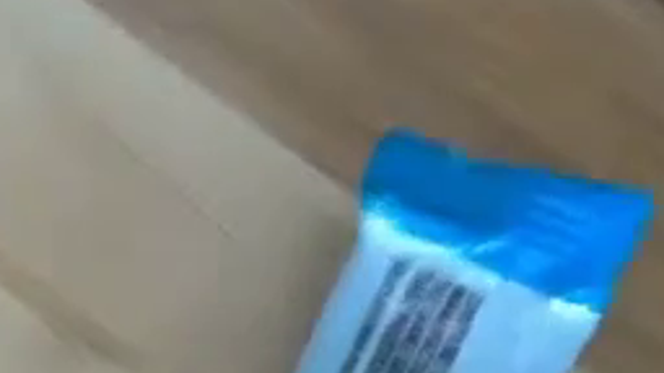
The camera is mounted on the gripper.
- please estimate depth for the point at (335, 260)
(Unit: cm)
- 11.4 centimeters
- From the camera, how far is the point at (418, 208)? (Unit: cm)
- 9.1 centimeters
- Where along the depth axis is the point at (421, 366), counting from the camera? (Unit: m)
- 0.092 meters
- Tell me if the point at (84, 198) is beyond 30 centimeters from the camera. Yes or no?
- No
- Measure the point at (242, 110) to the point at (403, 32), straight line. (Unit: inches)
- 0.9 inches
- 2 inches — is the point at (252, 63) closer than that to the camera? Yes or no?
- No
